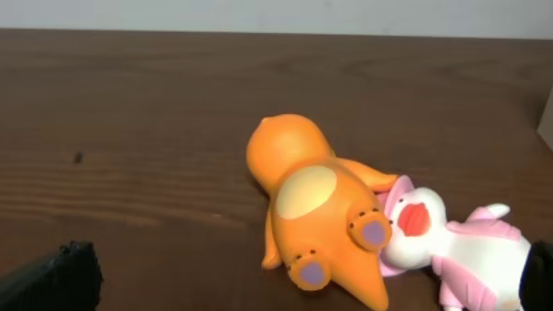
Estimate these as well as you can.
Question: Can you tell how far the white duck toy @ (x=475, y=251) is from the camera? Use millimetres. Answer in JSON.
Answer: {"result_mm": 257}

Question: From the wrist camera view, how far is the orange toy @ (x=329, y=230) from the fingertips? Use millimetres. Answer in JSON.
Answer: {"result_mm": 154}

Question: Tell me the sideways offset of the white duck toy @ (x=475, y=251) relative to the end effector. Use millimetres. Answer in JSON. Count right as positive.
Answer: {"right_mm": 99}

